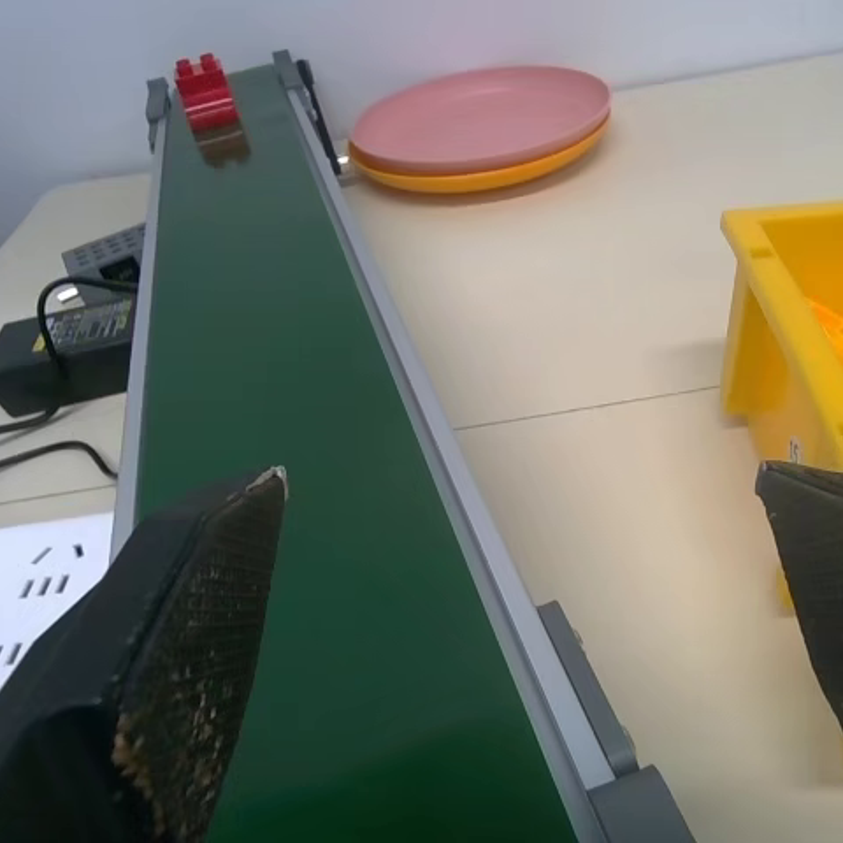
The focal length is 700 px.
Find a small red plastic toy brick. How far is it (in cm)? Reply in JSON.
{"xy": [204, 86], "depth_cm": 48.0}
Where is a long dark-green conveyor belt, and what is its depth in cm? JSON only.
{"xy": [425, 706], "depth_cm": 14.7}
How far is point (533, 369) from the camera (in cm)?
33.4
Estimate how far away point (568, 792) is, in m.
0.132
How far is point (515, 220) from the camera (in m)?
0.454
